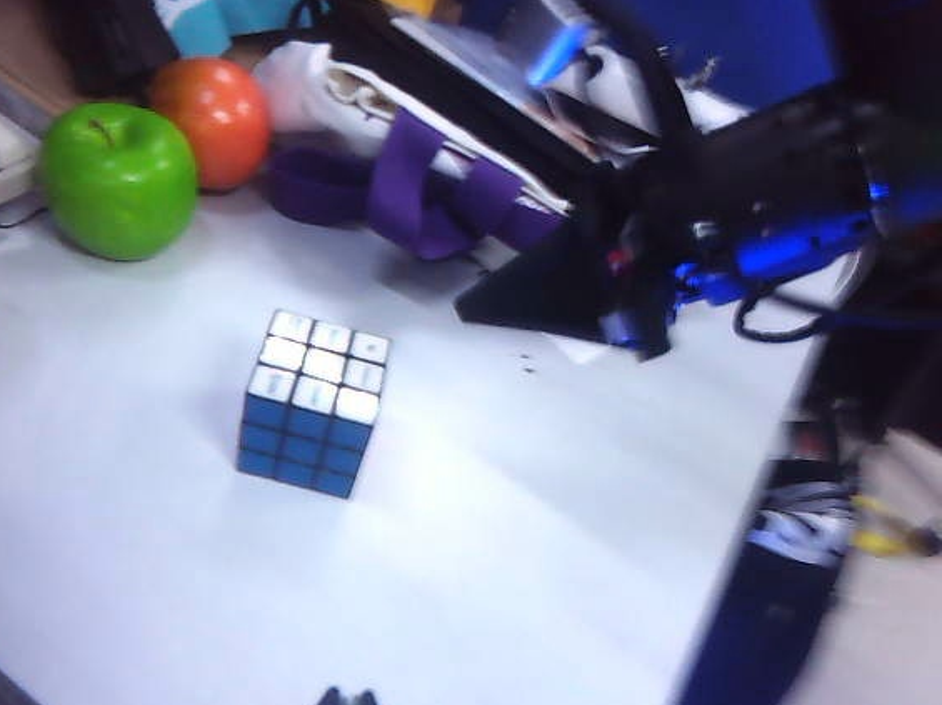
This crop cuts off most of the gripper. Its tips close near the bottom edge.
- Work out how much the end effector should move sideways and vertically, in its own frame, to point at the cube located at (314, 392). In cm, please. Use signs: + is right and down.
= (-3.9, 7.4)
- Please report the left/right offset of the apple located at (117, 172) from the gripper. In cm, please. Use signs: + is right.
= -14.5
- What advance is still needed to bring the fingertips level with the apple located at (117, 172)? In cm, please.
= 31.8
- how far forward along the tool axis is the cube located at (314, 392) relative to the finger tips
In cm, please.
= 21.7
